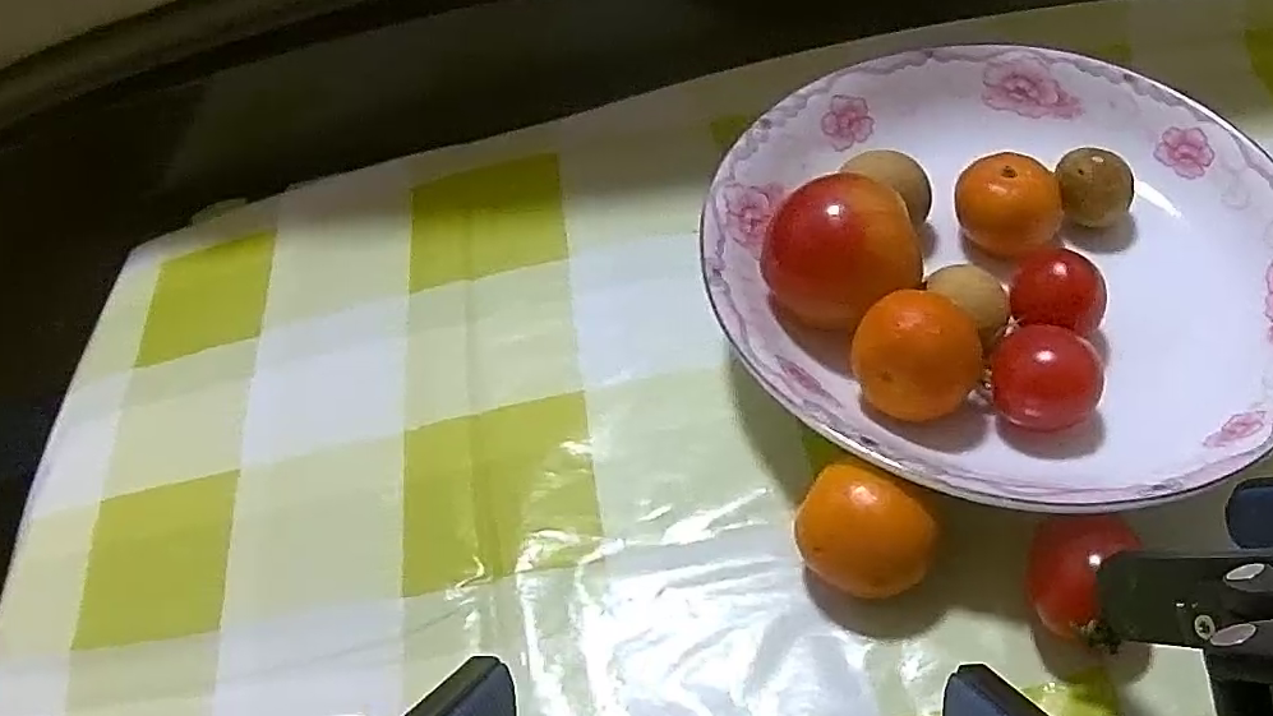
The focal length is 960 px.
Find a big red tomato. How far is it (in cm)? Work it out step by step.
Pixel: (840, 246)
Edge pixels: (771, 293), (905, 206)
Size in pixels = √((905 - 771)² + (293 - 206)²) = 160 px
Physical size ≈ 4.2 cm
Depth = focal length · physical size / size in pixels = 960 · 4.2 / 160 = 25.2 cm
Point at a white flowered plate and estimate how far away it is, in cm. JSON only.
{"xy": [1223, 287], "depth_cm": 26.0}
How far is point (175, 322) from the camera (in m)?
0.307
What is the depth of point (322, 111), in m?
0.329
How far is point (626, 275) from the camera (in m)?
0.297
